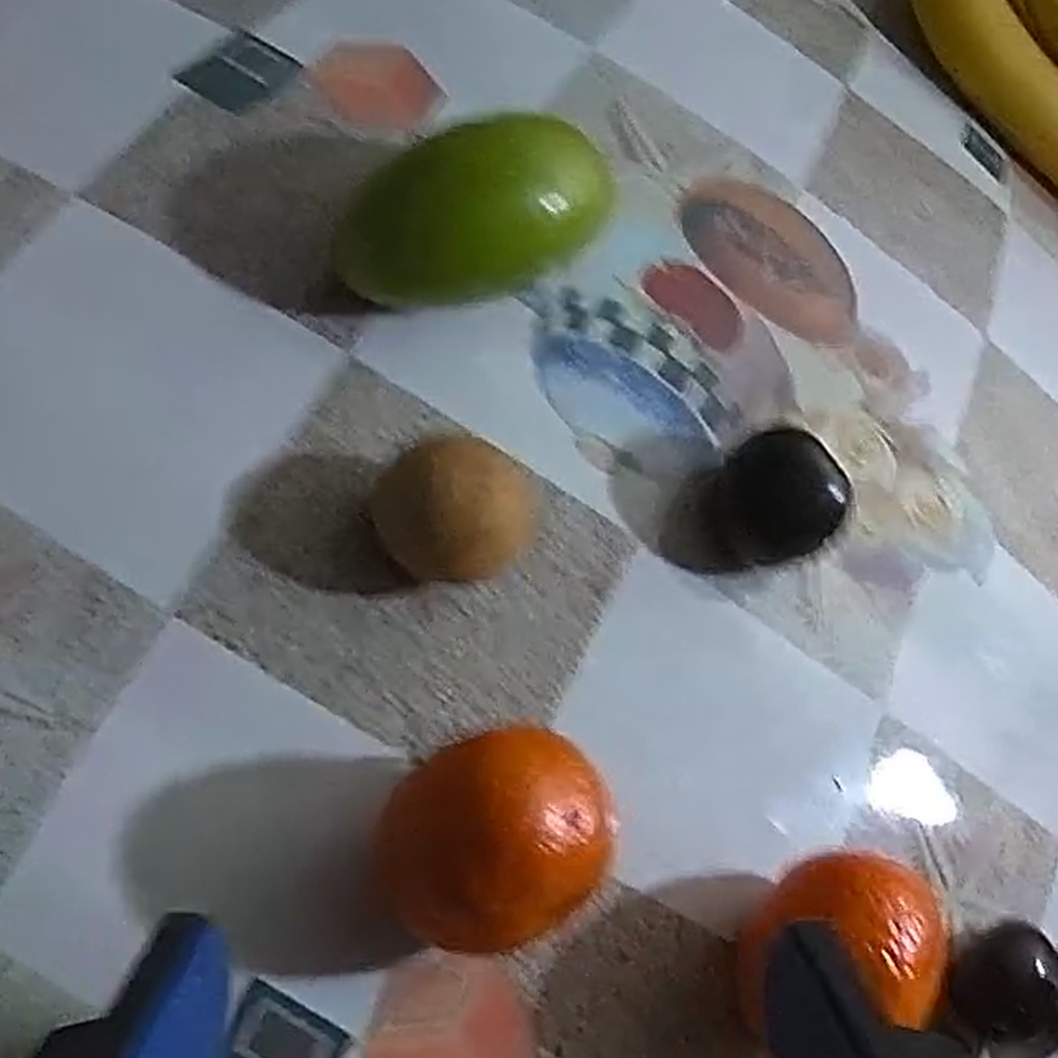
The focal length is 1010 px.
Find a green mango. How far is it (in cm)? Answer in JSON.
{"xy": [503, 198], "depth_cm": 17.1}
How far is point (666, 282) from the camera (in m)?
0.220
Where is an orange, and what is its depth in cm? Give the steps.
Pixel: (493, 837)
Endpoints: (386, 904), (598, 776)
Size in pixels = √((598 − 386)² + (904 − 776)²) = 248 px
True size ≈ 3.6 cm
Depth = focal length × true size / size in pixels = 1010 × 3.6 / 248 = 14.7 cm
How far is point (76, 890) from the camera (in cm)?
14.7
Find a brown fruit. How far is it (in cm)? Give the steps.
Pixel: (449, 510)
Endpoints: (399, 566), (509, 456)
Size in pixels = √((509 − 399)² + (566 − 456)²) = 156 px
True size ≈ 2.6 cm
Depth = focal length × true size / size in pixels = 1010 × 2.6 / 156 = 16.8 cm
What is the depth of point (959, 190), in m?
0.273
